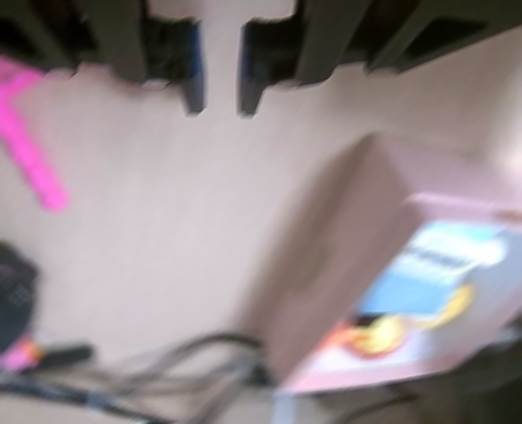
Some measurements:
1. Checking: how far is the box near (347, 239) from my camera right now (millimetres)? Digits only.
262
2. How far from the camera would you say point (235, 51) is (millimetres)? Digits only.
190
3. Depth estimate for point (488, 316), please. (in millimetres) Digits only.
362
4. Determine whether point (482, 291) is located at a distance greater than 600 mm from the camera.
nope
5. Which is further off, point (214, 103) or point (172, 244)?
point (172, 244)
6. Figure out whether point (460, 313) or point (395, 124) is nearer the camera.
point (395, 124)
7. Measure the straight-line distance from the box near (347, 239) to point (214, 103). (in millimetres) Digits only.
116
